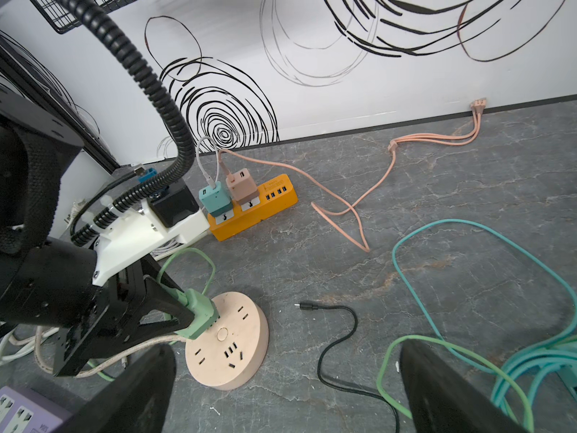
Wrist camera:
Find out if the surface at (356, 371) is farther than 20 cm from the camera Yes.
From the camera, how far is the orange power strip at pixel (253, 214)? 41.0 cm.
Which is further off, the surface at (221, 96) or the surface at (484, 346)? The surface at (221, 96).
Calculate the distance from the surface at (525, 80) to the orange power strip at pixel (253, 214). 49.8 cm.
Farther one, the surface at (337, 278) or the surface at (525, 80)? The surface at (525, 80).
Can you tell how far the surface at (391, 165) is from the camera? 40.7 cm.
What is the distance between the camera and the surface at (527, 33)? 36.2 cm.
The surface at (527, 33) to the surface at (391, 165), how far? 25.8 cm.
